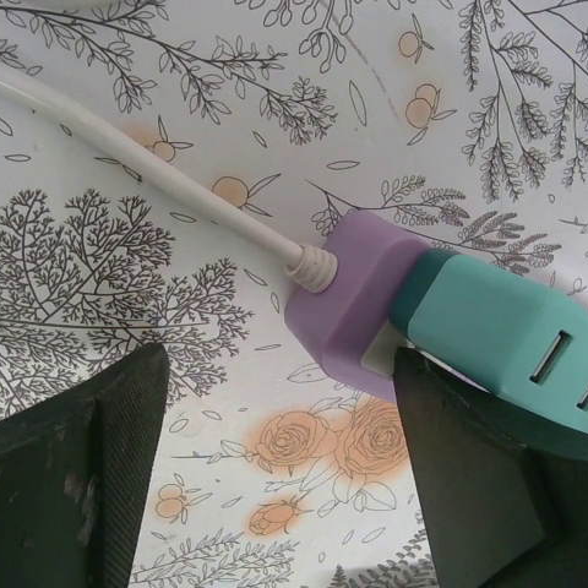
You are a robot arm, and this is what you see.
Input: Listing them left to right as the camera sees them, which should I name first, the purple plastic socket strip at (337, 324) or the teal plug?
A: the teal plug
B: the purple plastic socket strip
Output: B
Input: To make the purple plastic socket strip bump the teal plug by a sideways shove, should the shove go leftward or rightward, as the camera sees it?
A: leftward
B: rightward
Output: B
